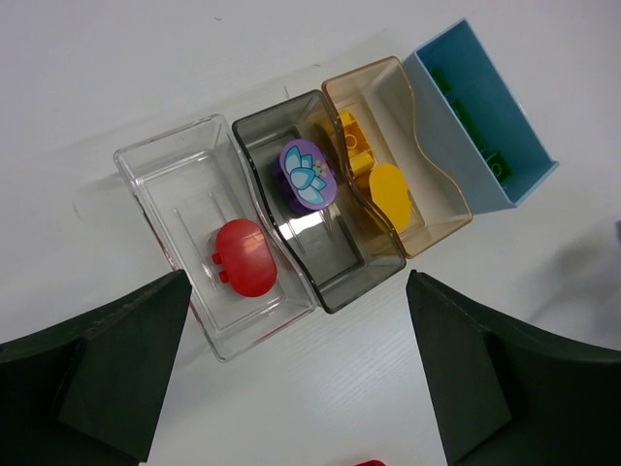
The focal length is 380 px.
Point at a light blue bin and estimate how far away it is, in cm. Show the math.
Location: (461, 150)
Opposite edges: (426, 153), (512, 98)
Apparent span = √((512 − 426)² + (153 − 98)²) = 102 px
Actual span ≈ 9.5 cm
Depth = focal length × actual span ÷ apparent span = 380 × 9.5 ÷ 102 = 35.4 cm
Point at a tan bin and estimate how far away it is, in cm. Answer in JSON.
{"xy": [432, 209], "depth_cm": 40.1}
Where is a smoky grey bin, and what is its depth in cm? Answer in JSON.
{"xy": [335, 291], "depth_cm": 32.7}
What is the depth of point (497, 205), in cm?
35.9
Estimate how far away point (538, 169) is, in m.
0.378
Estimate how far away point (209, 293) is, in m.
0.320
